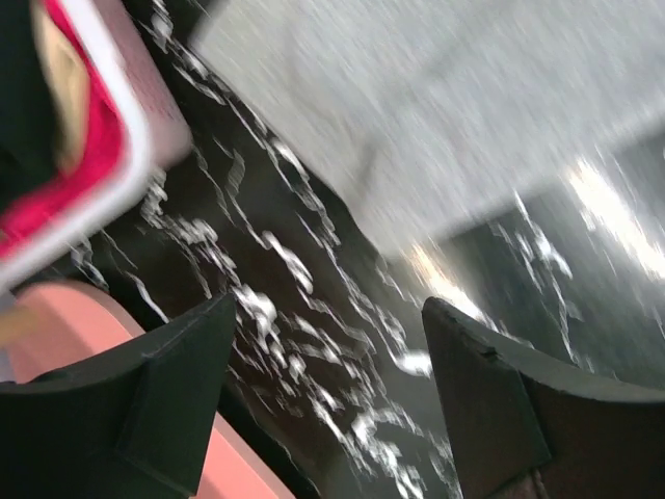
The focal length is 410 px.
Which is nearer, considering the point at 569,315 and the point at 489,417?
the point at 489,417

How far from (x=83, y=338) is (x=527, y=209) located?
396mm

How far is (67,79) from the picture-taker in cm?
22.5

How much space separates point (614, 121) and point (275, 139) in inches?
8.82

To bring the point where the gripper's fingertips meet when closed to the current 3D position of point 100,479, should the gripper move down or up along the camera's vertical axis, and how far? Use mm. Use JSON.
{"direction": "down", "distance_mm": 19}

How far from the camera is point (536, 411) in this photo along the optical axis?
6.9 cm

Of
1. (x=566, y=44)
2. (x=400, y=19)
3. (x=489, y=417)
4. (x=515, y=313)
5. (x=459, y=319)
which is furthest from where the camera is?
(x=515, y=313)

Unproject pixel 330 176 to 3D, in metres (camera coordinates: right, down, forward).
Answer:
(-0.002, -0.057, 0.302)

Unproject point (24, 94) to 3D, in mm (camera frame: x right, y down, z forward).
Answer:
(-167, -86, 216)

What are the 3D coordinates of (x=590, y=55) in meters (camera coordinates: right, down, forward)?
(0.153, -0.118, 0.238)

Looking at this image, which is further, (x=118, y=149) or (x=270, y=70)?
(x=270, y=70)

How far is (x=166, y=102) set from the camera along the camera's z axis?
299 millimetres

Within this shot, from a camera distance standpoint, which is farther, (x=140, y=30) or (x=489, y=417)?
(x=140, y=30)

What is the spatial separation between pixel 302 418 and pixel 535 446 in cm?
32.4

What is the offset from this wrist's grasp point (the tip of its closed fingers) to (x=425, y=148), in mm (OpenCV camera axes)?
(65, -92, 129)

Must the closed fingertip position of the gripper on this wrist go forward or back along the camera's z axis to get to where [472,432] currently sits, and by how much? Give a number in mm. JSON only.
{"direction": "back", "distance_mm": 50}

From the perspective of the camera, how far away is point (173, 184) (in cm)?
34.4

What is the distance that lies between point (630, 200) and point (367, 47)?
0.643 ft

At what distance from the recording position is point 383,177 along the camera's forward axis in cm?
29.1

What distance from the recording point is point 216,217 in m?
0.339

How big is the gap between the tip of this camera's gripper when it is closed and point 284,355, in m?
0.220

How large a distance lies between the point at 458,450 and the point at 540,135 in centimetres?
21.8

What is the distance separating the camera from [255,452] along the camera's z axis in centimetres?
39.1

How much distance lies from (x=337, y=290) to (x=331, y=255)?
29 mm

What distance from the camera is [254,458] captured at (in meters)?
0.366

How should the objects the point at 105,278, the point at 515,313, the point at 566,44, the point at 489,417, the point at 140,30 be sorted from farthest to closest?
the point at 105,278 > the point at 140,30 > the point at 515,313 > the point at 566,44 > the point at 489,417

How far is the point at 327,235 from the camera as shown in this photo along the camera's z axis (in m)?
0.315
